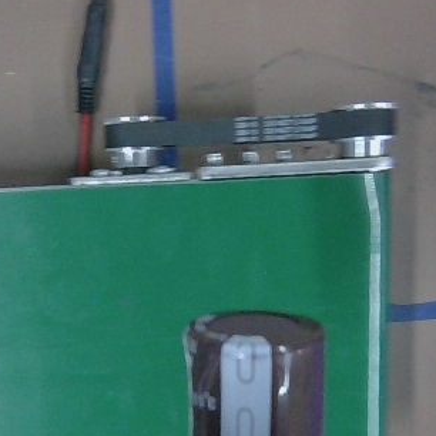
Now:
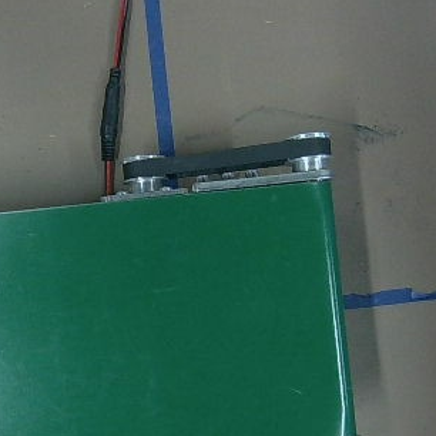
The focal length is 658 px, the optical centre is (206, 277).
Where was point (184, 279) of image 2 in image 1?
[182, 297]
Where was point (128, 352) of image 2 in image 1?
[102, 389]
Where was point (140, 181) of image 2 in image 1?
[128, 152]
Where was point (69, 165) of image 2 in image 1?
[32, 115]
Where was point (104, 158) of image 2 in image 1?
[80, 111]
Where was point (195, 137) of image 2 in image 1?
[206, 86]
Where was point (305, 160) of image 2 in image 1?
[359, 141]
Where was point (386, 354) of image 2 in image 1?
[425, 378]
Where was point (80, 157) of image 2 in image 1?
[48, 104]
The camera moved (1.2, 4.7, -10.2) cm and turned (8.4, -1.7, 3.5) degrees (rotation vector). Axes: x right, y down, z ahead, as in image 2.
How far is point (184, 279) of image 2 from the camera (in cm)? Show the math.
Match in image 1: (182, 297)
Lens distortion: small
Corrected for the turn = (182, 297) rotated by (-8.4, 1.7, -3.5) degrees = (206, 395)
Disparity in y = 395 - 279 = 116 px
Pixels from centre = 395 - 277 = 118 px
Depth = (focal length * move down - pixels from centre * move ahead) / disparity = (658 * 4.7 - 118 * (-10.2)) / 116 = (3092.6 - (-1203.6)) / 116 = 4296.2 / 116 = 37.0 cm
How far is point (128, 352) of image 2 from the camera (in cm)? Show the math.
Match in image 1: (102, 389)
Lens distortion: small
Corrected for the turn = (102, 389) rotated by (-8.4, 1.7, -3.5) degrees = (129, 497)
Disparity in y = 497 - 352 = 145 px
Pixels from centre = 497 - 277 = 220 px
Depth = (focal length * move down - pixels from centre * move ahead) / disparity = (658 * 4.7 - 220 * (-10.2)) / 145 = (3092.6 - (-2244)) / 145 = 5336.6 / 145 = 36.8 cm
